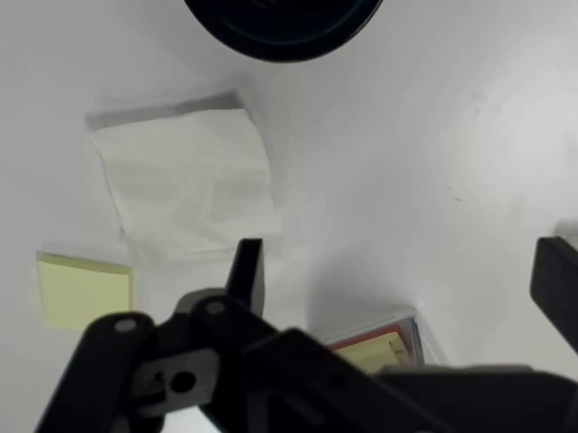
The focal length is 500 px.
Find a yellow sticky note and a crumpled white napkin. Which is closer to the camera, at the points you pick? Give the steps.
Yellow sticky note: pixel (84, 293), depth ≈ 45.5 cm
Crumpled white napkin: pixel (187, 176), depth ≈ 38.9 cm
Compare the depths: 38.9 < 45.5
Answer: crumpled white napkin
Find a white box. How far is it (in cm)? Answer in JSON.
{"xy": [415, 343], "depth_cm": 43.0}
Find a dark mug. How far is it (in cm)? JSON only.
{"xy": [284, 52], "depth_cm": 24.6}
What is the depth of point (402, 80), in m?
0.349
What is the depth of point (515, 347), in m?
0.484
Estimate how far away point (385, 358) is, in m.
0.422
